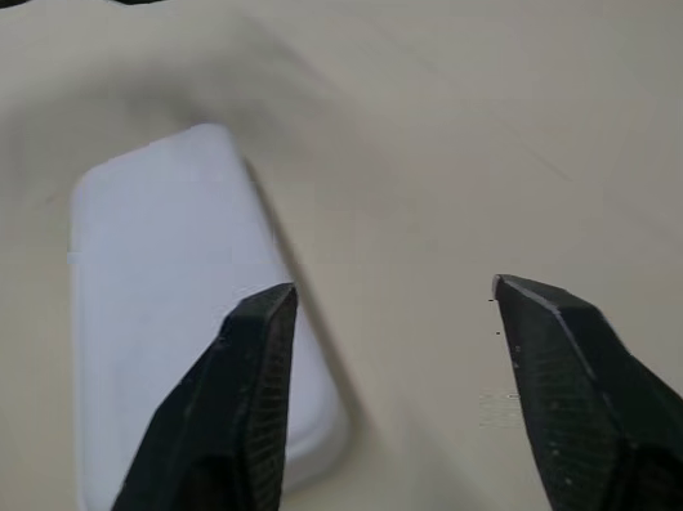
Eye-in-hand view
range to the spot at pixel (599,371) (centimetres):
6.4
the spot at pixel (538,391) depth (from camera) (centimetres):
8.0
the spot at pixel (316,158) distance from the spot at pixel (266,45) (centimetres):
14.4
camera depth of the spot at pixel (316,158) (centimetres):
27.4
the spot at pixel (266,45) camera depth (centimetres):
36.7
the spot at pixel (142,290) z-depth (centimetres):
20.7
nearest to cam (the spot at pixel (529,334)|the spot at pixel (244,418)):
spot at pixel (244,418)
measured distance the spot at pixel (142,290) to the spot at pixel (529,334) (centimetres):
16.6
